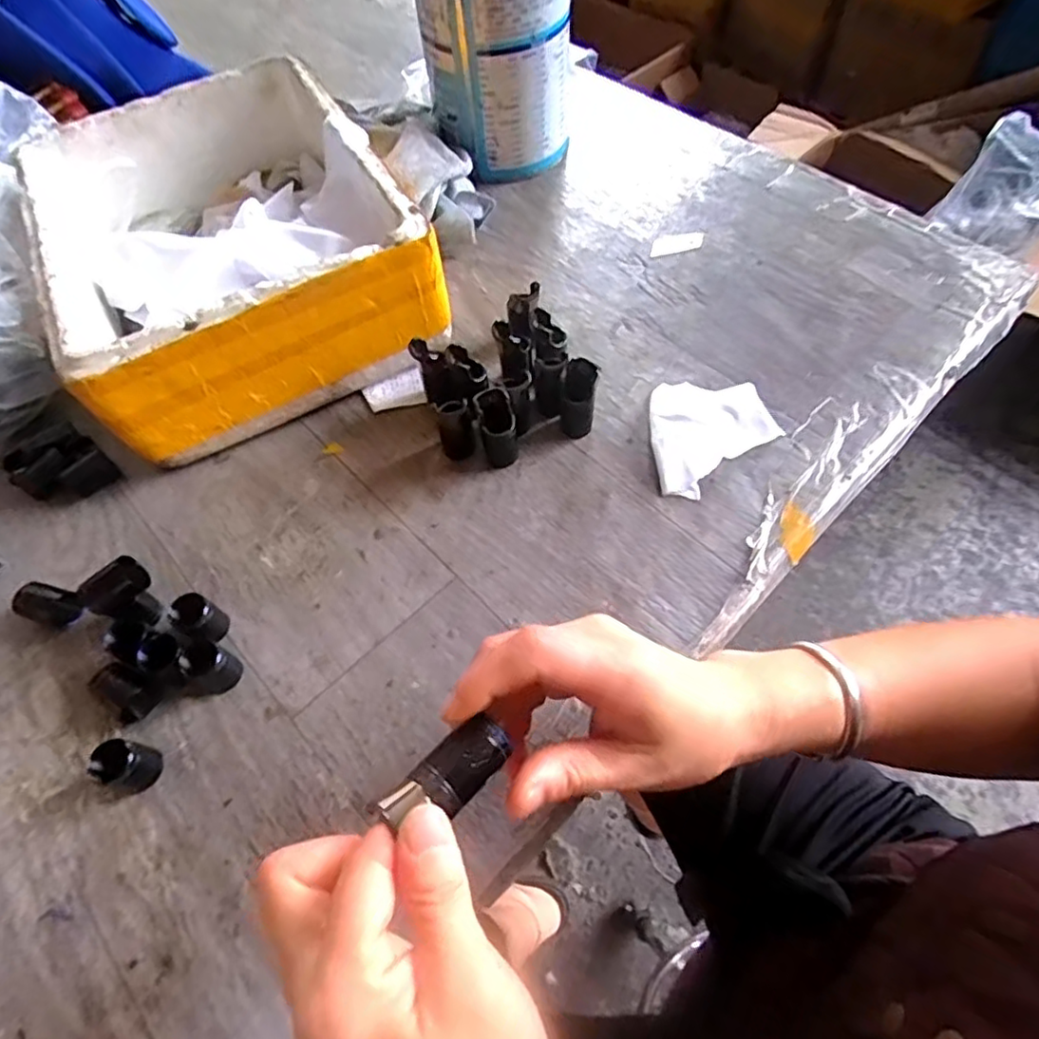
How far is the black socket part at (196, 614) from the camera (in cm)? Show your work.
Edges: (173, 602), (225, 637)
True span ≈ 3.7 cm
Span in the image = √((225 - 173)² + (637 - 602)²) = 63 px
Focal length ≈ 630 px
Depth = focal length · true span / span in the image = 630 · 3.7 / 63 = 37.0 cm
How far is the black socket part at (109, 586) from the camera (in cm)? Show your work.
Edges: (86, 608), (144, 567)
True span ≈ 3.9 cm
Span in the image = √((144 - 86)² + (608 - 567)²) = 71 px
Depth = focal length · true span / span in the image = 630 · 3.9 / 71 = 34.6 cm
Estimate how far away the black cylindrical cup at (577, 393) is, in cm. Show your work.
Edges: (583, 357), (573, 440)
True span ≈ 5.5 cm
Span in the image = √((583 - 573)² + (440 - 357)²) = 84 px
Depth = focal length · true span / span in the image = 630 · 5.5 / 84 = 41.2 cm
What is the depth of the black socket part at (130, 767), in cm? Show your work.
Edges: (86, 767), (163, 767)
True span ≈ 4.0 cm
Span in the image = 163 - 86 = 77 px
Depth = focal length · true span / span in the image = 630 · 4.0 / 77 = 32.7 cm
